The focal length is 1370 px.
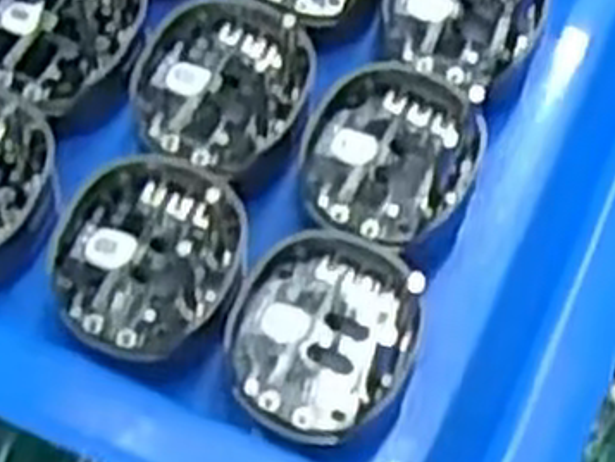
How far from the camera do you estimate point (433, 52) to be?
0.693 ft

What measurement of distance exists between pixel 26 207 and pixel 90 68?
0.081 ft

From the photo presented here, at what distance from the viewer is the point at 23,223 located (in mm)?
194

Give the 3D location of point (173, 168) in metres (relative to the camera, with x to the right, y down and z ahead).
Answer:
(-0.019, -0.009, 0.199)

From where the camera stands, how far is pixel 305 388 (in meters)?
0.185

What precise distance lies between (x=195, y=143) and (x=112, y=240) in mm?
20

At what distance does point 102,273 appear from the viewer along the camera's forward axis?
0.192 metres

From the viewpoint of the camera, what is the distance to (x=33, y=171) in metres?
0.197

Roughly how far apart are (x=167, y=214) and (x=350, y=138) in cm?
2.9

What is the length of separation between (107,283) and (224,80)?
37 millimetres

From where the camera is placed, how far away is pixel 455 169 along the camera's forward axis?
200 millimetres

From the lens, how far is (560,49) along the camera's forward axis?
0.694ft

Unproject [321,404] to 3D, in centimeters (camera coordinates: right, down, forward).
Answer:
(0.2, 2.3, 18.4)

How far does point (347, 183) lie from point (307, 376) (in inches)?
1.19

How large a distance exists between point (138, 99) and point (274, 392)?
0.050 meters

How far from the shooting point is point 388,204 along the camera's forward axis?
7.81 inches

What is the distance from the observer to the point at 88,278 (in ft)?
0.627

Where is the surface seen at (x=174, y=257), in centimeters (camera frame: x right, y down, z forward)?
(-1.9, 0.4, 19.3)
